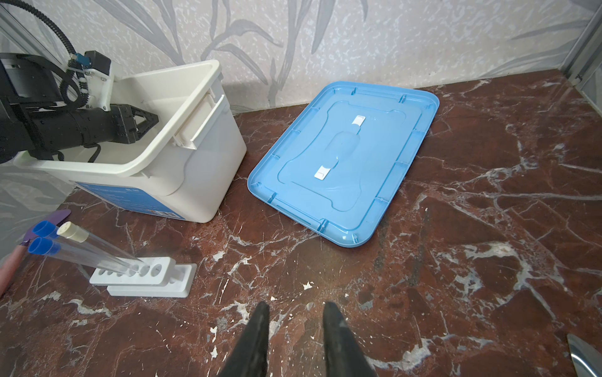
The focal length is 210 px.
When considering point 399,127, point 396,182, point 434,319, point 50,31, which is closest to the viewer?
point 434,319

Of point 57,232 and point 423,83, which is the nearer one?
point 57,232

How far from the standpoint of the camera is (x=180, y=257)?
1.214 ft

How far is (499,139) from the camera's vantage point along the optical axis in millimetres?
331

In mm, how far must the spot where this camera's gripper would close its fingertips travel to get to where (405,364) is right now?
210

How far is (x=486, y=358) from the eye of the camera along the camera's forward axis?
207 millimetres

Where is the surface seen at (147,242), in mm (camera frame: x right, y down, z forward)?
(-282, 95, 410)

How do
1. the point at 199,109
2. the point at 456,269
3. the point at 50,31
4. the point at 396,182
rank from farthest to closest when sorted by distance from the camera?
the point at 50,31 > the point at 396,182 > the point at 199,109 > the point at 456,269

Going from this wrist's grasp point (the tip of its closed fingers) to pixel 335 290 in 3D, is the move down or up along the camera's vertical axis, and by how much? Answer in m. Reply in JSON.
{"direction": "down", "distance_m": 0.072}

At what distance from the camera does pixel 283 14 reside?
43.0cm

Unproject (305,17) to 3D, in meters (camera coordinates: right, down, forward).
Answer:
(0.024, -0.325, 0.427)

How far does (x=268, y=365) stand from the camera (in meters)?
0.25

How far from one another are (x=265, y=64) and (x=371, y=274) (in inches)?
19.03

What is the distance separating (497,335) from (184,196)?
0.41m

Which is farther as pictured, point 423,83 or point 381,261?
point 423,83

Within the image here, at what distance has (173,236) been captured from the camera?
400 mm

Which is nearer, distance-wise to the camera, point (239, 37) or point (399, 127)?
point (399, 127)

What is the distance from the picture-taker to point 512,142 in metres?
0.32

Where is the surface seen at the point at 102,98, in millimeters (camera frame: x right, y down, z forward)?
(-353, -158, 392)

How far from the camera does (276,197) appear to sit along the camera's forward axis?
1.249ft

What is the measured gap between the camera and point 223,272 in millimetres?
333

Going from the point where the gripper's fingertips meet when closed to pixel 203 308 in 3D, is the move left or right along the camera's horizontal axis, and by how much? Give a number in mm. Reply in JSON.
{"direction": "left", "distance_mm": 130}

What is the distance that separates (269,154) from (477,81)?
16.86 inches

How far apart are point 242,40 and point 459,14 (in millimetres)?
427

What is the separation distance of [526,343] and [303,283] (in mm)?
231

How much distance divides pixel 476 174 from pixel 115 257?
518 millimetres

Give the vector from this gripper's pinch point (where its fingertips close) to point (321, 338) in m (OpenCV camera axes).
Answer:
(0.035, 0.114, 0.158)
